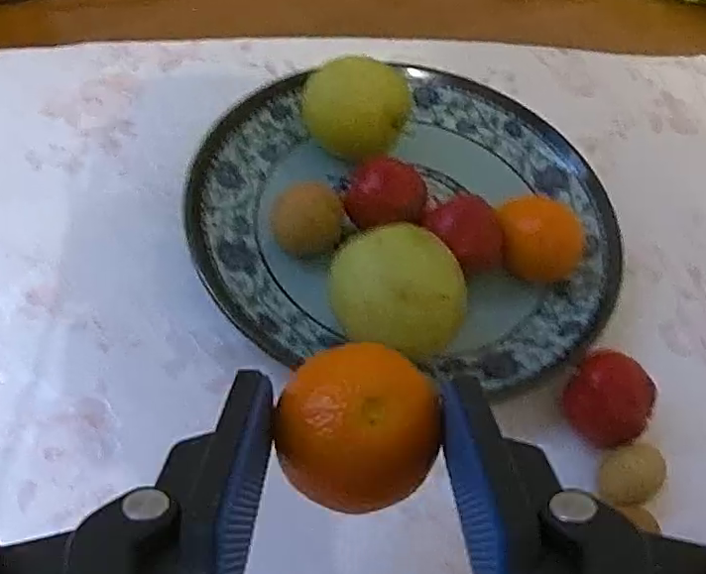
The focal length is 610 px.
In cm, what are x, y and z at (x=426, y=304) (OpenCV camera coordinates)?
(2.2, 0.5, 17.9)

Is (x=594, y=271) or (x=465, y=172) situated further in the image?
(x=465, y=172)

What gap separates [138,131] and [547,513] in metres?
0.247

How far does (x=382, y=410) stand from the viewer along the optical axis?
0.113 meters

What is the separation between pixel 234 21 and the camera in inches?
13.45

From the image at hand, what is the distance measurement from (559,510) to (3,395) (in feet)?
0.600

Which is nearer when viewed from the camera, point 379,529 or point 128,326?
point 379,529

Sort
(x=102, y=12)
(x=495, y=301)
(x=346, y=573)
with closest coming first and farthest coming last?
(x=346, y=573) < (x=495, y=301) < (x=102, y=12)

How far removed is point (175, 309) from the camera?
0.702ft

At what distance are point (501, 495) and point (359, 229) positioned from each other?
150 millimetres

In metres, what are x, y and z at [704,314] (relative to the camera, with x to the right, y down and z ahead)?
(0.158, 0.015, 0.243)

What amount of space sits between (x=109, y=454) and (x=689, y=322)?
0.774ft

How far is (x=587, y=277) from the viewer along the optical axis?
0.231m

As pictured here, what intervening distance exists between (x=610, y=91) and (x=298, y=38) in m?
0.190

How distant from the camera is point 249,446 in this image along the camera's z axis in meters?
0.100

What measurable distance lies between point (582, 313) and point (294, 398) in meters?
0.141

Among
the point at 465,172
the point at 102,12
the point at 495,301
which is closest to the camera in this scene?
the point at 495,301

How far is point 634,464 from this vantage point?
7.01 inches

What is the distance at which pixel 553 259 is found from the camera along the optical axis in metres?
0.218

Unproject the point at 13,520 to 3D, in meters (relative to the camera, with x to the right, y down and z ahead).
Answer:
(-0.107, 0.076, 0.162)

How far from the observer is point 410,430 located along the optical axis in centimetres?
11.4

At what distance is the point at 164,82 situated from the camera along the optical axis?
0.288 metres

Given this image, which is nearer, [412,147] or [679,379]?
[679,379]
